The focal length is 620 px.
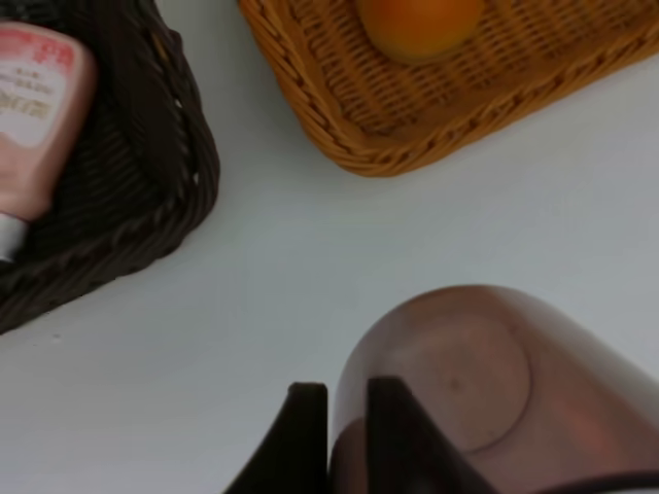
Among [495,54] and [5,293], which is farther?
[495,54]

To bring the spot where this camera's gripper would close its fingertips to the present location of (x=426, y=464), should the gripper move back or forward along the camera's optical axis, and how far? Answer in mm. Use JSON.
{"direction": "back", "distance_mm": 36}

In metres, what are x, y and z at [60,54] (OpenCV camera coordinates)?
(-0.128, -0.092, 0.295)

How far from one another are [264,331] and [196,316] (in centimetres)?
3.7

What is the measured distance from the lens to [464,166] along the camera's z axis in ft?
1.177

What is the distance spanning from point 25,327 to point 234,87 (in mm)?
171

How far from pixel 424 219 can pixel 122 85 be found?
17.2cm

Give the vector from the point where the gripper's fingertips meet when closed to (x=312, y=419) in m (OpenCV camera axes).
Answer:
(-0.007, -0.003, -0.022)

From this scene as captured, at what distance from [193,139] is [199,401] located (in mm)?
146

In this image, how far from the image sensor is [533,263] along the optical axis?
0.349 m

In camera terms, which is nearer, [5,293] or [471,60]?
[5,293]

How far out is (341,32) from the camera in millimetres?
349

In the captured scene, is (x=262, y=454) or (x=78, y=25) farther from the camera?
(x=78, y=25)

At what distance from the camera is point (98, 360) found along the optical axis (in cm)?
32.9

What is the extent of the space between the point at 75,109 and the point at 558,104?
265mm

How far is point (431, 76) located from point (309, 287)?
0.135 meters

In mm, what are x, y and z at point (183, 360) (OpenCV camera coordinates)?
(-80, 57, 331)

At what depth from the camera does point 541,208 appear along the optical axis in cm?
35.7

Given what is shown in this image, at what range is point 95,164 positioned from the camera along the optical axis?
0.328 metres

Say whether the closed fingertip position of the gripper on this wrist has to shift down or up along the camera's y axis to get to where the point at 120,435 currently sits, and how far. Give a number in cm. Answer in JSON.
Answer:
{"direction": "down", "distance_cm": 6.4}

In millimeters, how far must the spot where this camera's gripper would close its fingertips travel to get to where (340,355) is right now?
212

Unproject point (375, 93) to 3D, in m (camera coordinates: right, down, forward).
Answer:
(0.022, -0.087, 0.343)

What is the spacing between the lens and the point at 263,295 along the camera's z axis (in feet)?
1.110

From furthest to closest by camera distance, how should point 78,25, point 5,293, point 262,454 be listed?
point 78,25, point 5,293, point 262,454

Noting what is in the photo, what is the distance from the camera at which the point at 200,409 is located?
32.7 cm

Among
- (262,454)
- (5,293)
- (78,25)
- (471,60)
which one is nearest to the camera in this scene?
(262,454)

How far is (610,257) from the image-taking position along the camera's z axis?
13.98 inches
